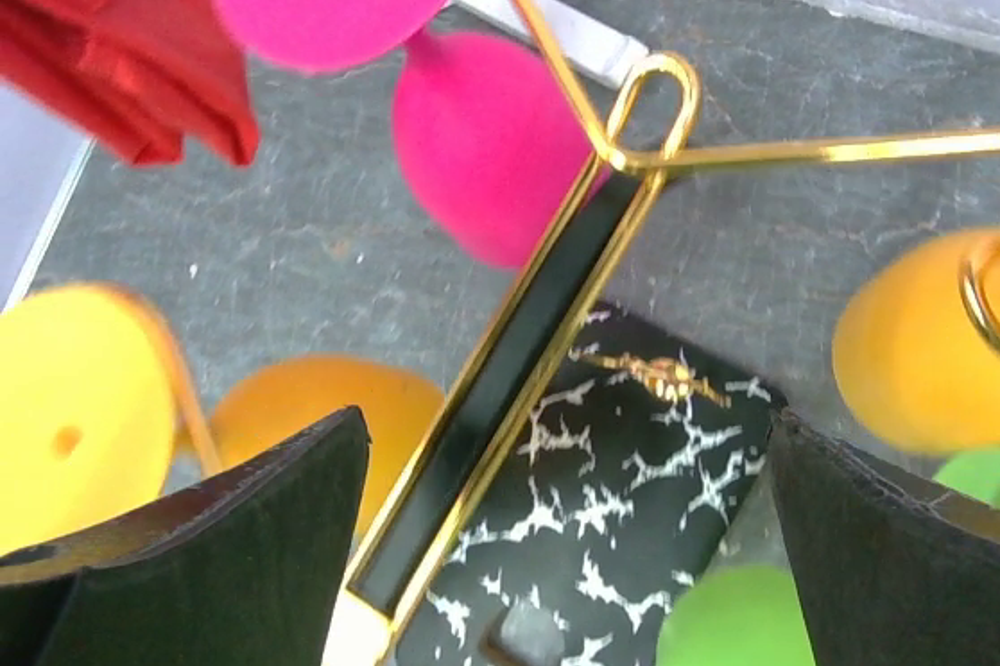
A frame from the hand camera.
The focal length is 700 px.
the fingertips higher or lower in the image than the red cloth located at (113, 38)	lower
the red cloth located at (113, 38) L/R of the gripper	left
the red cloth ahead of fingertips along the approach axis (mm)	168
